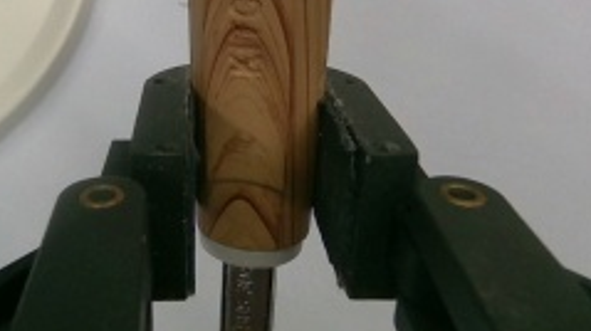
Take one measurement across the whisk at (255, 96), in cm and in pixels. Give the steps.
True size ≈ 2.1 cm
Endpoints: (196, 96), (320, 96)
Size in pixels = 320 - 196 = 124 px
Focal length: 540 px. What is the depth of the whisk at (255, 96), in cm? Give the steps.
Depth = focal length · true size / size in pixels = 540 · 2.1 / 124 = 9.1 cm
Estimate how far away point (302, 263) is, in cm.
19.9
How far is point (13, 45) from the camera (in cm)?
21.5
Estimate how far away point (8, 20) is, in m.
0.219
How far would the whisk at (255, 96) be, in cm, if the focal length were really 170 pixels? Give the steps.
Depth = focal length · true size / size in pixels = 170 · 2.1 / 124 = 2.9 cm
